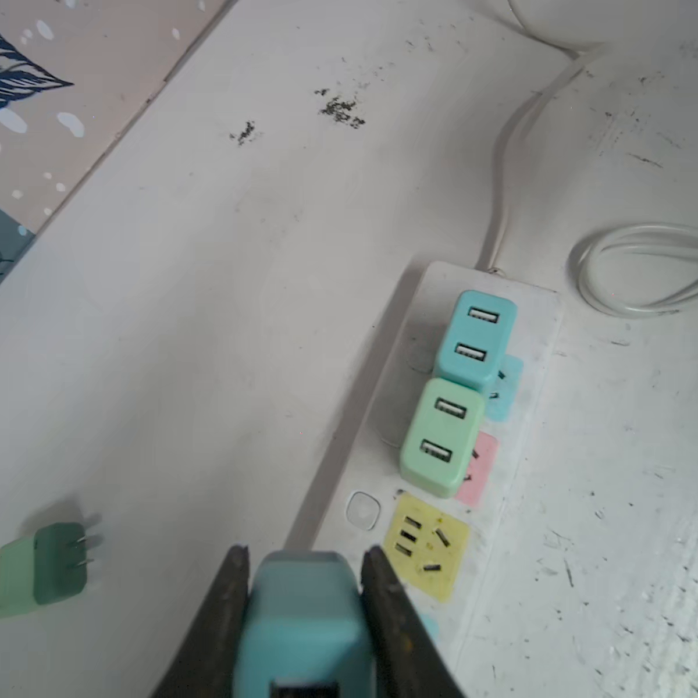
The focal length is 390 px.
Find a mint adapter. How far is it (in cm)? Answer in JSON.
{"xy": [443, 439], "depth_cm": 16.3}
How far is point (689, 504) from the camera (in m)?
0.191
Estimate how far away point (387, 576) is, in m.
0.080
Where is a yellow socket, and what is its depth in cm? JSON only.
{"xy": [428, 548], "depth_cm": 18.7}
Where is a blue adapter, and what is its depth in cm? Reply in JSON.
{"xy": [475, 342], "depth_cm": 17.2}
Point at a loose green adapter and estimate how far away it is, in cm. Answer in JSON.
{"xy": [39, 567], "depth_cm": 24.0}
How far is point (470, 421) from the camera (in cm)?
16.3
